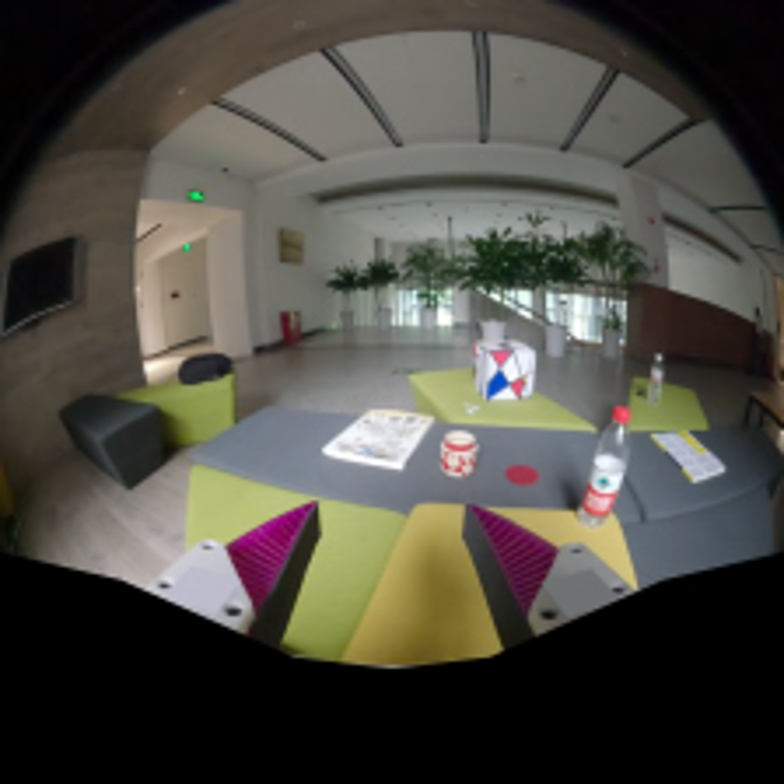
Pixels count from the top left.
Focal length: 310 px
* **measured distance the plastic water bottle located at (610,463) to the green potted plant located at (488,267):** 366 centimetres
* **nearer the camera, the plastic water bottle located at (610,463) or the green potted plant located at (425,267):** the plastic water bottle
